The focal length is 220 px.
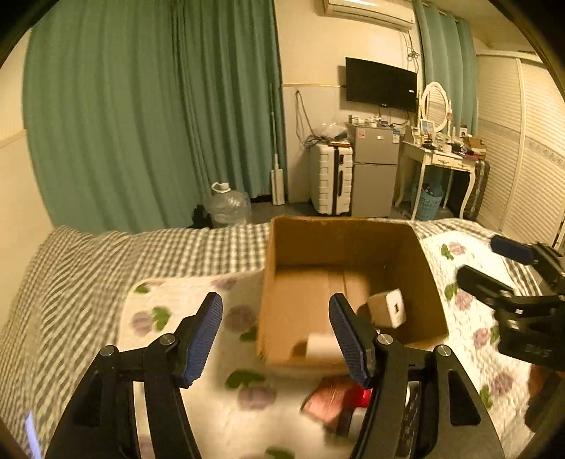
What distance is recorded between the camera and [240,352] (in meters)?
0.276

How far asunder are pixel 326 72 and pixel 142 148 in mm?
1625

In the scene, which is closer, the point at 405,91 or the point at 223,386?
the point at 223,386

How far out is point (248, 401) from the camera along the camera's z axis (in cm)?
22.3

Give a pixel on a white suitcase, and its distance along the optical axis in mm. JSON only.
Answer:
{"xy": [330, 180], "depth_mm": 1610}

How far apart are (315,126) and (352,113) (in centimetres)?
37.0

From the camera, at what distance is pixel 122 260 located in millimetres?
417

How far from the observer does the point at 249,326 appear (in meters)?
0.306

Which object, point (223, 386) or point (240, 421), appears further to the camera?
point (223, 386)

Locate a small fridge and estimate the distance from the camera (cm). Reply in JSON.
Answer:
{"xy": [376, 170], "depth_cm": 155.9}

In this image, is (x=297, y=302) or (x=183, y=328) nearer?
(x=183, y=328)

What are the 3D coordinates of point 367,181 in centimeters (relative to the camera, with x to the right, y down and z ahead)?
(76.0, -49.4, 161.1)

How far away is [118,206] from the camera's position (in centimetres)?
99.3

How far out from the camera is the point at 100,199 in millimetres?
845

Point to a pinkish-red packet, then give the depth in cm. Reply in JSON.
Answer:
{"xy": [332, 399], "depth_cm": 22.0}

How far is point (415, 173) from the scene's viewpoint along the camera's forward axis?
5.631 ft

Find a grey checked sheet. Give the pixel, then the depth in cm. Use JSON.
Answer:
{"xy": [88, 268], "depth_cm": 39.3}

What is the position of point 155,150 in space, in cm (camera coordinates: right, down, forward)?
(-85.0, -65.2, 128.8)

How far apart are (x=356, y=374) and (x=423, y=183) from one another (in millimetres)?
2312

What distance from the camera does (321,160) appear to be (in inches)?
59.70

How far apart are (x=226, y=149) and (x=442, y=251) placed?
6.606 feet
